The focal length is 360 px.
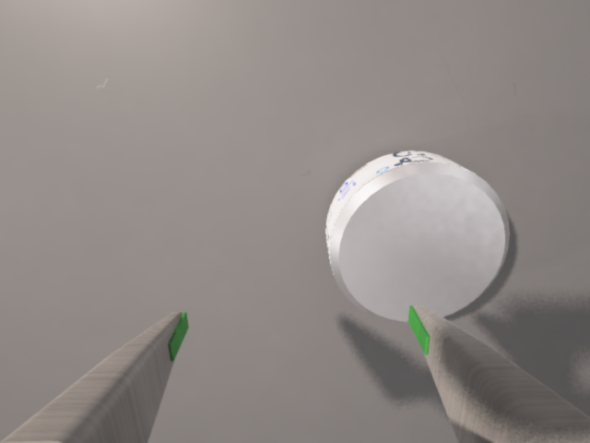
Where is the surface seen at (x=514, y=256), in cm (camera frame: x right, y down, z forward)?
(12.6, 2.0, 20.9)

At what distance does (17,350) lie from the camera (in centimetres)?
23.9

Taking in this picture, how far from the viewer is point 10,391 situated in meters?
0.253

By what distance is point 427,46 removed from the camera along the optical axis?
17.0 cm

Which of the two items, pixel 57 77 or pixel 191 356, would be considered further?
pixel 191 356

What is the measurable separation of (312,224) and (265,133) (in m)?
0.056

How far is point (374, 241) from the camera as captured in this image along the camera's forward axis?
16.9 centimetres

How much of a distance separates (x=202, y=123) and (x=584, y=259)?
0.226 meters

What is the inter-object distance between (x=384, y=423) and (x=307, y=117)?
21.7 centimetres

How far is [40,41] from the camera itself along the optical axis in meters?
0.172

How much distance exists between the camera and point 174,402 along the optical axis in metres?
0.254

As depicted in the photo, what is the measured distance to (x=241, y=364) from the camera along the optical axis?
0.241 metres

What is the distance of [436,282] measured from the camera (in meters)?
0.176

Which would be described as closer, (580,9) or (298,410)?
(580,9)

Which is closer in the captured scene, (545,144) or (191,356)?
(545,144)

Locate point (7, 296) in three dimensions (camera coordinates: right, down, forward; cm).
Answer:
(-17.7, 4.6, 22.4)

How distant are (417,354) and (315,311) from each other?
74 mm
